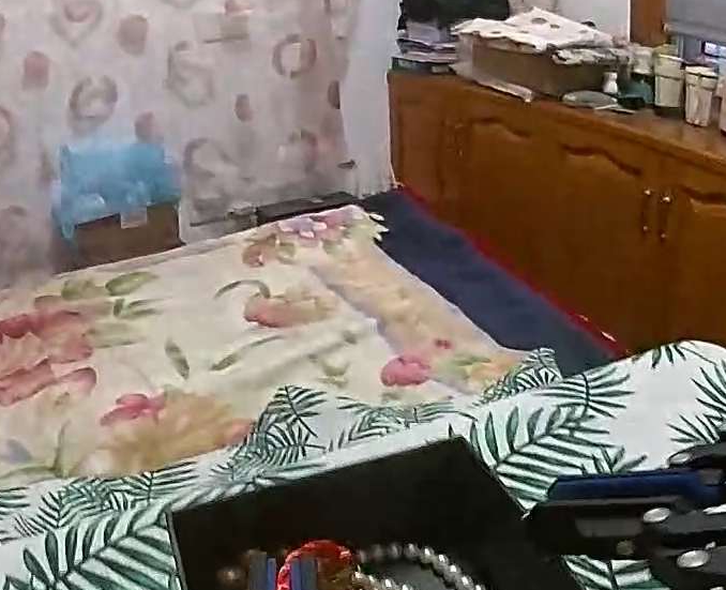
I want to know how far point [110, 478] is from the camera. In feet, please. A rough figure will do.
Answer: 2 feet
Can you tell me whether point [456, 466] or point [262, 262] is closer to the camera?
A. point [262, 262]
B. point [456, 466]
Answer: B
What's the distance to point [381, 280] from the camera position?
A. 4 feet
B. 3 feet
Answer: A
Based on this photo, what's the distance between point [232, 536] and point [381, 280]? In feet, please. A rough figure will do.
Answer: 3 feet
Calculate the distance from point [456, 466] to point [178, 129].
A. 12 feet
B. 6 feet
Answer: B
